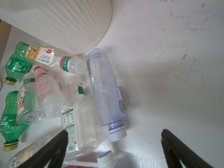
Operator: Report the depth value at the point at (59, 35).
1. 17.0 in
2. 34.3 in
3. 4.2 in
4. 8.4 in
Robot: 4
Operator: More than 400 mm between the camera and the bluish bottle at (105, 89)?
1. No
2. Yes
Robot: 1
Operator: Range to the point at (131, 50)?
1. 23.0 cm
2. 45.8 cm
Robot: 1
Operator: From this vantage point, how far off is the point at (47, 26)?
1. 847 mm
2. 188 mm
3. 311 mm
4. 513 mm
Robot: 2
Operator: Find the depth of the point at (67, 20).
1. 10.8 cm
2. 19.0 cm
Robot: 2
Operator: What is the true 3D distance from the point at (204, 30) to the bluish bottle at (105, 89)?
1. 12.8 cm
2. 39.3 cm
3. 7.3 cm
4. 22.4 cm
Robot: 4
